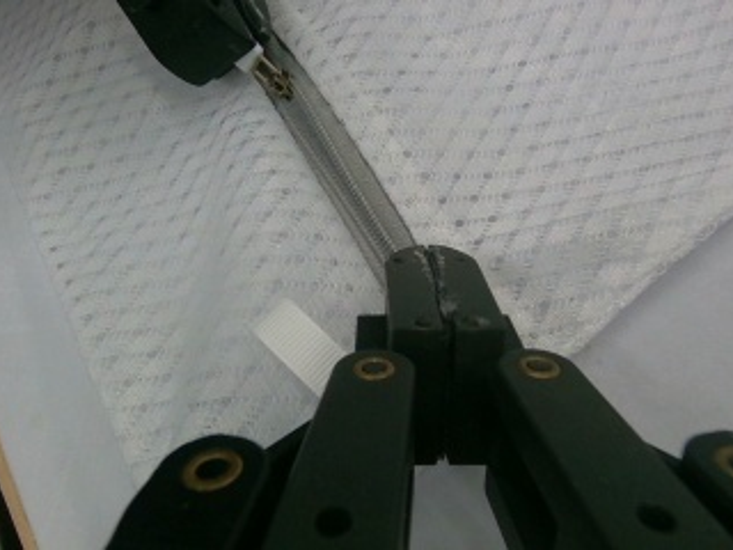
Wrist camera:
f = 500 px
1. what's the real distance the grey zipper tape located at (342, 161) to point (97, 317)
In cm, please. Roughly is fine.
It comes to 8 cm.
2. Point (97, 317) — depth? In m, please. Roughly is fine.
About 0.14 m.
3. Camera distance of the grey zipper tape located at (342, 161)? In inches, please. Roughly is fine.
About 5 in.
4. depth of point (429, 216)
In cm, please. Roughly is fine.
The depth is 12 cm.
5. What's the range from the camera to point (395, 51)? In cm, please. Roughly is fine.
Estimated at 14 cm.
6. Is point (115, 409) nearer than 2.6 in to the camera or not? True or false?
False
